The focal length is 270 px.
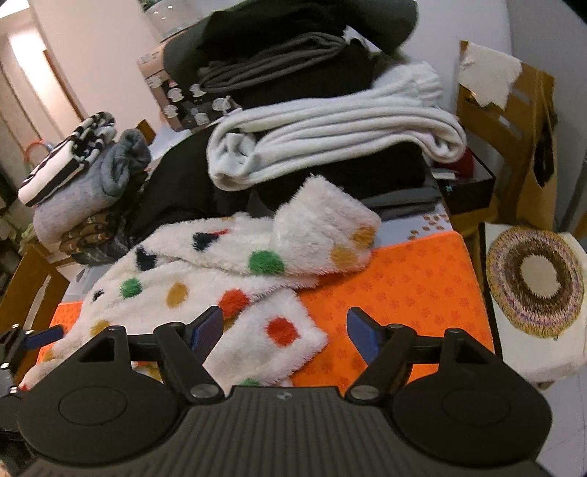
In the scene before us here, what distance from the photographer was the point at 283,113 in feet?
0.965

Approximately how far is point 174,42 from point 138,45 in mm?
760

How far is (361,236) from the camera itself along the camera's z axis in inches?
10.79

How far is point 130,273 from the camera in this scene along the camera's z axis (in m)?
0.331

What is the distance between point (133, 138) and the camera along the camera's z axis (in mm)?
462

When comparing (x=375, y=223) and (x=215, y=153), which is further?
(x=215, y=153)

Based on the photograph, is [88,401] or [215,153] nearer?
[88,401]

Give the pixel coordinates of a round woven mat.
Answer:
[535,283]

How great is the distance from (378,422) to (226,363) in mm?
237

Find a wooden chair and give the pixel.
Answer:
[513, 121]

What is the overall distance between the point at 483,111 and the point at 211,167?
0.909 metres

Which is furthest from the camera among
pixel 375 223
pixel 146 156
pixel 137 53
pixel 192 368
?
pixel 137 53

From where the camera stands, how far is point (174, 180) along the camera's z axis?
393 millimetres

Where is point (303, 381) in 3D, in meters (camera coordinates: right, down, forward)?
(0.017, 0.133, 0.247)

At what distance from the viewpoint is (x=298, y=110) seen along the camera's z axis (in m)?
0.292

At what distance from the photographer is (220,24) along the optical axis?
0.767 ft

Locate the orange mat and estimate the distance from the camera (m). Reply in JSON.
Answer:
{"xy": [411, 286], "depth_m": 0.279}

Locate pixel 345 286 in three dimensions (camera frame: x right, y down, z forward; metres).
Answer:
(0.068, 0.046, 0.308)

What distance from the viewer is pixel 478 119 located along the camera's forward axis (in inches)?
27.50

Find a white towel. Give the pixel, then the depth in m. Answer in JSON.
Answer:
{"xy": [330, 143], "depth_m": 0.295}

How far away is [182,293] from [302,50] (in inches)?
12.60
